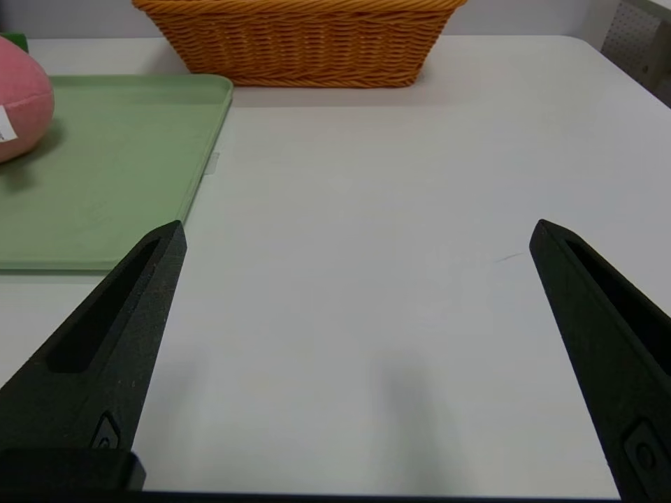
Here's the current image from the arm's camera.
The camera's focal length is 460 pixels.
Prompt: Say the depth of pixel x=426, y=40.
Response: 40.7 cm.

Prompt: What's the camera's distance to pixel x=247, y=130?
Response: 38.5 cm.

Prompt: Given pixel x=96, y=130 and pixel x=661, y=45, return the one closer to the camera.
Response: Pixel x=96, y=130.

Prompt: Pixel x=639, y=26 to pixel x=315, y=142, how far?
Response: 79.8 cm.

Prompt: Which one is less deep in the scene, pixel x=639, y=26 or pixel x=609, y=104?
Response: Pixel x=609, y=104.

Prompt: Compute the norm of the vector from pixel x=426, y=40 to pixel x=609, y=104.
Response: 18.1 cm.

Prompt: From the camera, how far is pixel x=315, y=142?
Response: 37.0 cm.

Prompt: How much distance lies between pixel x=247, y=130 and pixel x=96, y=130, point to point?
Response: 12.9 cm.

